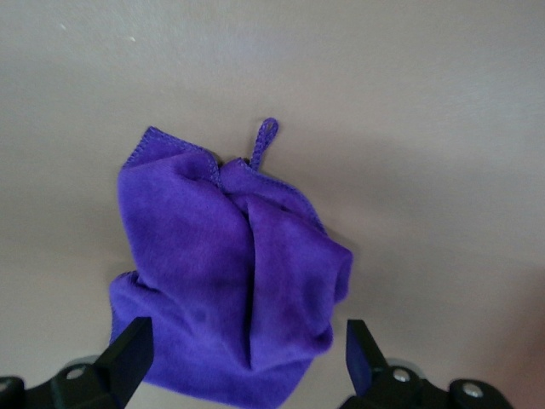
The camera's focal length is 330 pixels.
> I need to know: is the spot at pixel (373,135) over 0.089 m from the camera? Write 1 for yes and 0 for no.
1
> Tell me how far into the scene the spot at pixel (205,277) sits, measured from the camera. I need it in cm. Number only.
20.3
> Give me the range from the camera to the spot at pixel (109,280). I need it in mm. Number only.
254
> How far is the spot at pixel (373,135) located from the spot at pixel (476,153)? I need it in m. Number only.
0.072
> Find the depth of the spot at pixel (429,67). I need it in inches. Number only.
8.0
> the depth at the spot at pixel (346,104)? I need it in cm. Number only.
21.1
